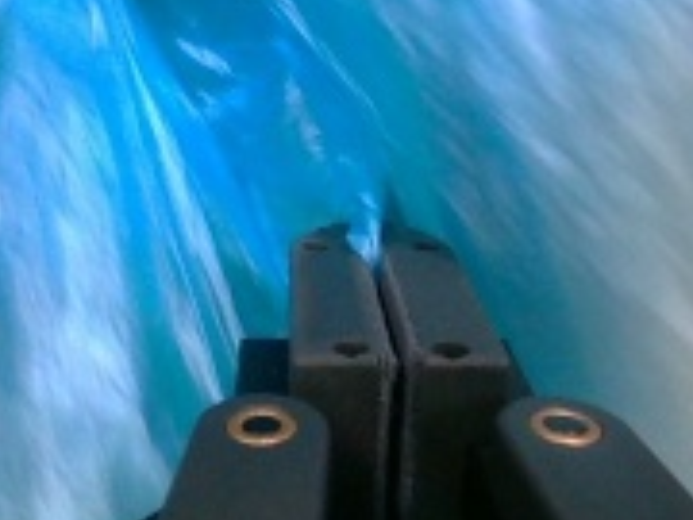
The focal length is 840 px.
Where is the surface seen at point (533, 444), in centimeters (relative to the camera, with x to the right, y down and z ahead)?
(1.5, 1.5, 6.9)

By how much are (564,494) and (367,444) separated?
0.070ft

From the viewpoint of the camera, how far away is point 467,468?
0.08 meters

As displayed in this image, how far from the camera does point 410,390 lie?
0.261 feet

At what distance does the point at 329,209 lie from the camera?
0.422 feet

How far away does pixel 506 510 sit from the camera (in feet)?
0.23

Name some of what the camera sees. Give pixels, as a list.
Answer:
- blue bag (544,25)

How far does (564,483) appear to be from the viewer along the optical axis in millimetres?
65

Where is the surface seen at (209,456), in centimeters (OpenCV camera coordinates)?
(-1.1, 1.6, 6.7)

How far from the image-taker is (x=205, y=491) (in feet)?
0.21

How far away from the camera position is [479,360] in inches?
3.10

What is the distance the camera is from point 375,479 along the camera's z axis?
3.18 inches
